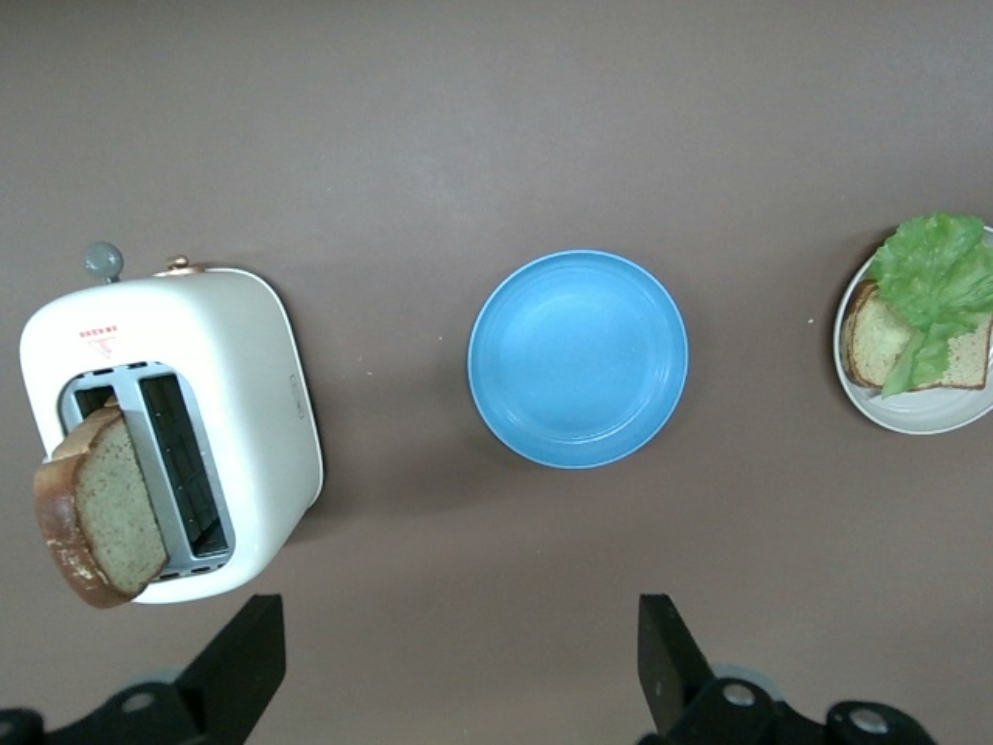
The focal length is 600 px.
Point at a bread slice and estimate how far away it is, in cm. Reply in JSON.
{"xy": [95, 512], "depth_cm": 34.1}
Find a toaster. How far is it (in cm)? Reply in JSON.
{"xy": [191, 345], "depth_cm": 38.2}
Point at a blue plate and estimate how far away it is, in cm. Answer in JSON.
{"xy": [577, 345], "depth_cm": 55.2}
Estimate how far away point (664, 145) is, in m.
0.526
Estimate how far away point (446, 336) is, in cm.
55.0
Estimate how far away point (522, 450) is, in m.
0.555
